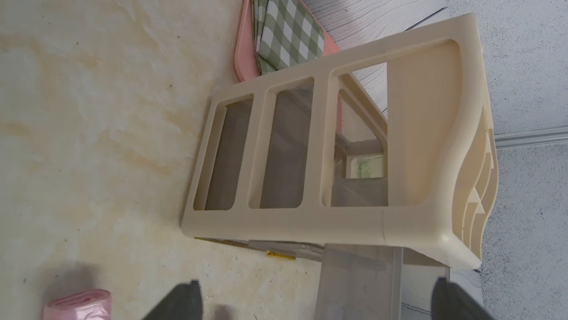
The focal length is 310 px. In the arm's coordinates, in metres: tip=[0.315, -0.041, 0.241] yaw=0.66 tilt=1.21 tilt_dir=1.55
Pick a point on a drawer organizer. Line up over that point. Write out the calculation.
Drawer organizer: pixel (419, 121)
Going straight down, the gripper lands at: (16, 262)
Gap right in the image ≈ 0.129 m
Gap up in the image ≈ 0.087 m
Image right, in the arm's axes = (cos(yaw), sin(yaw)) = (cos(0.66), sin(0.66)) = (0.790, 0.613)
Image up, in the arm's axes = (-sin(yaw), cos(yaw)) = (-0.613, 0.790)
Move = gap right × image right + gap up × image up = 0.129 × (0.790, 0.613) + 0.087 × (-0.613, 0.790) = (0.049, 0.148) m
Goal = tip + move = (0.315, -0.041) + (0.049, 0.148) = (0.364, 0.107) m
Length of the move = √(0.049² + 0.148²) = 0.156 m
Already lined up (within 0.02 m)? 0.156 ≥ 0.02, so no
